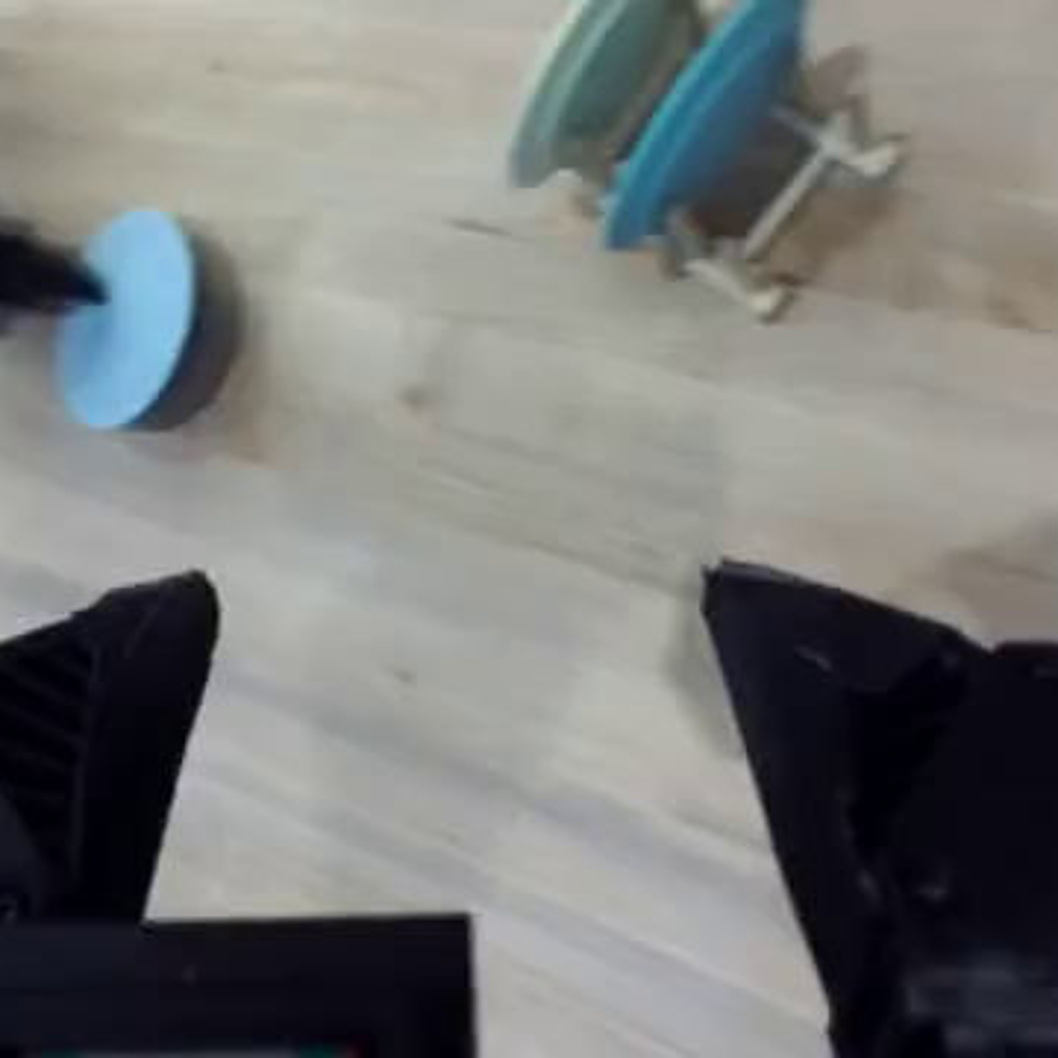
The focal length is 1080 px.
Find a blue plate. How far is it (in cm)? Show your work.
Position in the image: (124, 336)
Edge pixels: (102, 426), (155, 212)
Apparent size = √((155 - 102)² + (426 - 212)²) = 220 px
Actual size ≈ 11.2 cm
Distance from the camera = focal length · actual size / apparent size = 1080 · 11.2 / 220 = 55.0 cm
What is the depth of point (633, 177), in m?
0.360
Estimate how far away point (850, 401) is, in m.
0.431
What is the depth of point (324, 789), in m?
0.516
